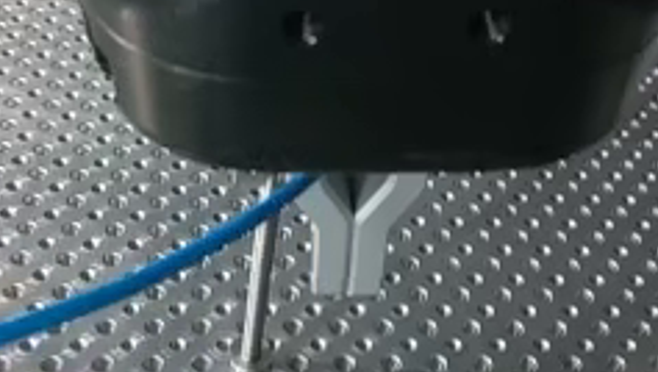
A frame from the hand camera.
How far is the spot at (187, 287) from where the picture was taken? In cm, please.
roughly 37.0 cm
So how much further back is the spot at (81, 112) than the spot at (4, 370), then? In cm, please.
roughly 13.2 cm
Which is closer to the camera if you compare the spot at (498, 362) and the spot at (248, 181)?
the spot at (498, 362)
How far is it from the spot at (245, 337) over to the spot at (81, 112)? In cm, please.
roughly 19.3 cm
